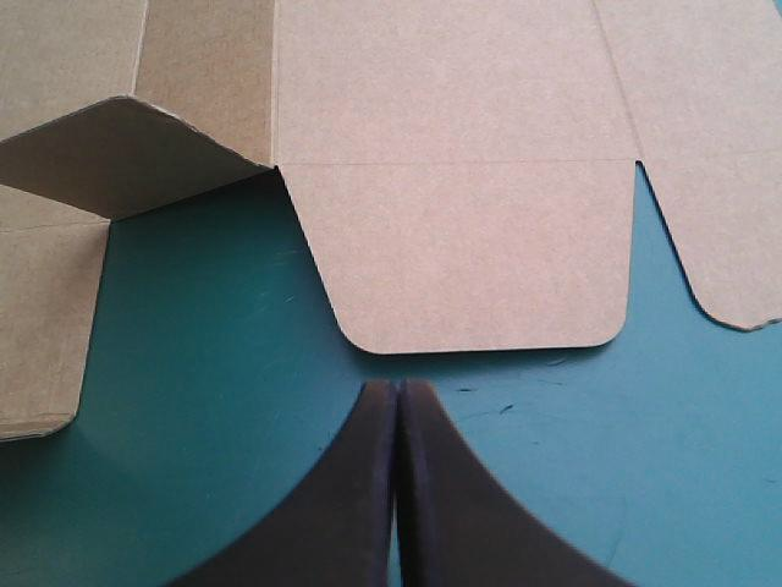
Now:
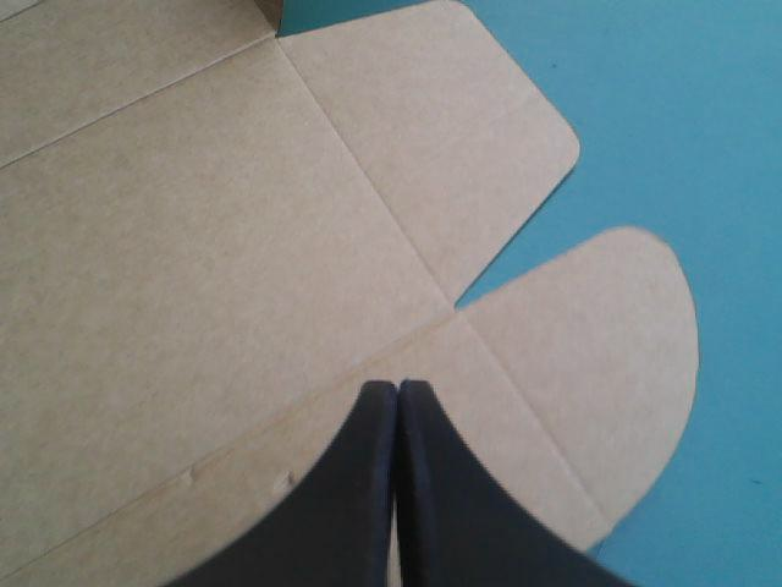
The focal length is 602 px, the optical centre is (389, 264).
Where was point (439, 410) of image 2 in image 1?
on the gripper
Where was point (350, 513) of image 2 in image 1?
on the gripper
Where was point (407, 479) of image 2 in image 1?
on the gripper
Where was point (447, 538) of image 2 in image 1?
on the gripper
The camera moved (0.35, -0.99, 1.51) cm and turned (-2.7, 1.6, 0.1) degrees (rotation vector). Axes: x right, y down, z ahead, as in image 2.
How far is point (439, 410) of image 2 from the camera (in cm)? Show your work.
In image 1: it moves with the camera, so can't triangulate
Depth by eye ≈ 10.5 cm
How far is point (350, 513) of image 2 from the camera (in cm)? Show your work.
In image 1: it moves with the camera, so can't triangulate
Depth by eye ≈ 7.4 cm
